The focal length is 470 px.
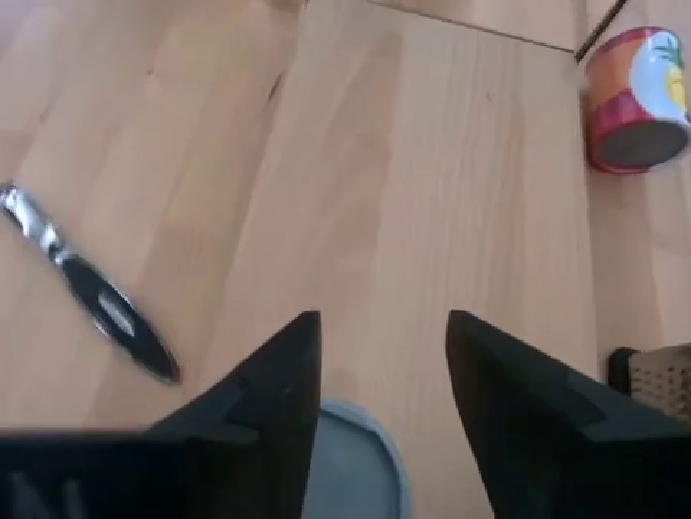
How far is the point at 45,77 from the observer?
0.32m

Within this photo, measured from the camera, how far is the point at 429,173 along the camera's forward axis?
0.28 m

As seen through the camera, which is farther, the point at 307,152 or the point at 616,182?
the point at 616,182

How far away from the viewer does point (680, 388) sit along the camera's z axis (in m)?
0.25

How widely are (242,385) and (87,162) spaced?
11.13 inches

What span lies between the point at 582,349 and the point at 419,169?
132mm

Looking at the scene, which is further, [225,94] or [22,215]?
[225,94]

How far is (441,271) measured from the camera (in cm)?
25.0

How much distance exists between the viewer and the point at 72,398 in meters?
0.24

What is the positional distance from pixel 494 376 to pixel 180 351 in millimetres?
213

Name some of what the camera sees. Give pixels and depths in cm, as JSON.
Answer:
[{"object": "pale-lidded can", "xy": [638, 104], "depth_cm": 31.1}]

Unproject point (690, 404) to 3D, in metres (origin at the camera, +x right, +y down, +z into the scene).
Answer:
(0.177, 0.074, 0.238)

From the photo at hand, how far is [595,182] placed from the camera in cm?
35.0

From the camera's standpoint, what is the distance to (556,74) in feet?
1.07

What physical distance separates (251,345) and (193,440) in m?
0.19

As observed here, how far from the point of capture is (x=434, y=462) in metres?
0.21

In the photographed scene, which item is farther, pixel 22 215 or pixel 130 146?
pixel 130 146

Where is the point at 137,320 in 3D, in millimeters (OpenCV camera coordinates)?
(-112, 33, 249)
